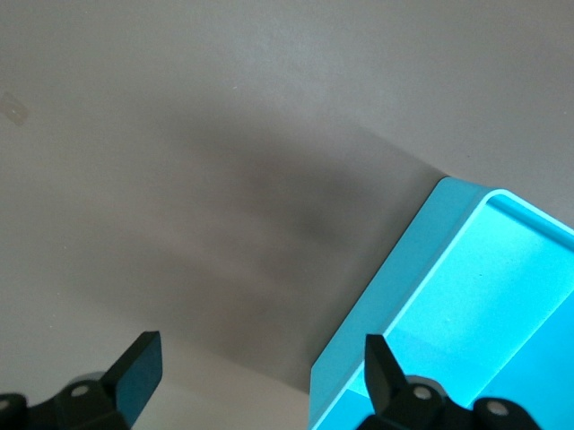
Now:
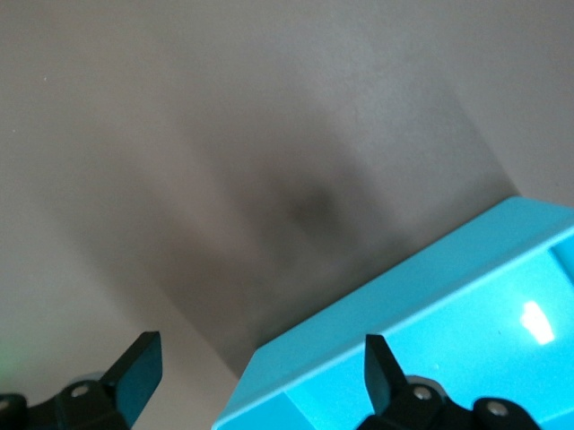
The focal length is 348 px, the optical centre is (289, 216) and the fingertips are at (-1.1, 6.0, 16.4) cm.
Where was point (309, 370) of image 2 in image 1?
[358, 365]
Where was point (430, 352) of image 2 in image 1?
[438, 311]
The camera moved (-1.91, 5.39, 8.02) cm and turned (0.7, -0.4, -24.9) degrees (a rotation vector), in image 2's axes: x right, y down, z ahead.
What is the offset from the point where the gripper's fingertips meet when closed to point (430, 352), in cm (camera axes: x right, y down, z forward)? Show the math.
In image 1: (438, 311)
Lens distortion: small
With the camera's turn undone = (438, 311) rotated by (-0.7, 0.4, 24.9) degrees = (386, 371)
Disparity in x = 386 − 430 = -44 px
Pixels from centre = 386 − 289 = 97 px
Depth = (focal length × move right − pixels from centre × move ahead) / disparity = (348 × (-1.91) − 97 × 8.02) / (-44) = (-664.68 − 777.94) / (-44) = -1442.62 / (-44) = 32.8 cm
Right of the camera = (x − centre x) × depth / focal length = (430 − 289) × 32.8 / 348 = 13.3 cm
Down from the camera = (y − centre y) × depth / focal length = (352 − 216) × 32.8 / 348 = 12.8 cm
Offset = (right, down, depth) − fingertips = (13.3, 12.8, 32.8) − (-1.1, 6.0, 16.4) = (14.4, 6.8, 16.4) cm
Is that point where the fingertips would close? no
